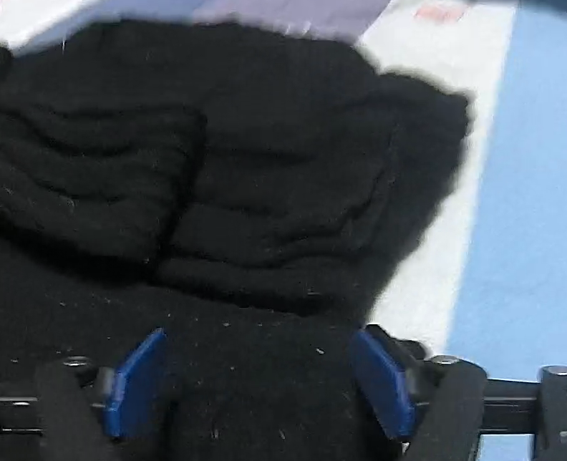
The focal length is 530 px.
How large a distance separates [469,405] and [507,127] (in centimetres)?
23.3

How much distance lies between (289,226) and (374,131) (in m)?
0.065

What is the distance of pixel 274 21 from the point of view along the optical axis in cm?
38.7

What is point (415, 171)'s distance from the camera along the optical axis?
0.236 m

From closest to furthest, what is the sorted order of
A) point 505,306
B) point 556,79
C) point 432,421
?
point 432,421
point 505,306
point 556,79

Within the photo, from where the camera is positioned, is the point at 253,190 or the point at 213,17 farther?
the point at 213,17

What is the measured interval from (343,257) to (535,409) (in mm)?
128

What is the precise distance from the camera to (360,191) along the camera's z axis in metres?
0.217

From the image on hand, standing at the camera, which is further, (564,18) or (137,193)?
(564,18)

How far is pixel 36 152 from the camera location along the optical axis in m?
0.220

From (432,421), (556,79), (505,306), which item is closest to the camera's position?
(432,421)

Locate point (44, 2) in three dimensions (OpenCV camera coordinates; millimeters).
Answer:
(-245, -233, 472)

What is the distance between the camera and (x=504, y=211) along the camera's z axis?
233mm

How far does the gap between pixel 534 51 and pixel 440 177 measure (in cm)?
16.7

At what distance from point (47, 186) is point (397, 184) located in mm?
153

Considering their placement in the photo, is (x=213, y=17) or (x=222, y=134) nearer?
(x=222, y=134)

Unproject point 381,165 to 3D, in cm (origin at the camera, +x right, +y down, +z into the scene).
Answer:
(4.2, -2.8, 22.7)

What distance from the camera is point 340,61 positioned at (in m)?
0.286

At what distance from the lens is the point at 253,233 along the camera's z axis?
0.213m

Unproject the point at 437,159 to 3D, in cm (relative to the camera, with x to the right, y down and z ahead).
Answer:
(7.2, -3.3, 24.2)

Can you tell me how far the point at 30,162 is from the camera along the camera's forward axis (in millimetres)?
219

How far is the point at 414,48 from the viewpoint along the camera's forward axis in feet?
1.123

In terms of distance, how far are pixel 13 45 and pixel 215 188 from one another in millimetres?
316
